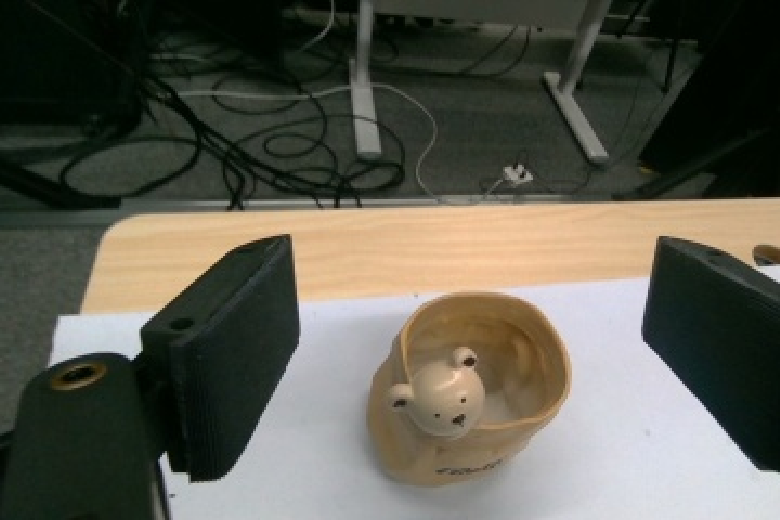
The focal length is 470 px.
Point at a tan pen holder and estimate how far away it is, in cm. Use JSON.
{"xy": [471, 375], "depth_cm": 16.9}
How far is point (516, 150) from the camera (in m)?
1.52
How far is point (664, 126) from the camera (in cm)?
139.4
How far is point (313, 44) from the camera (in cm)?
169.4
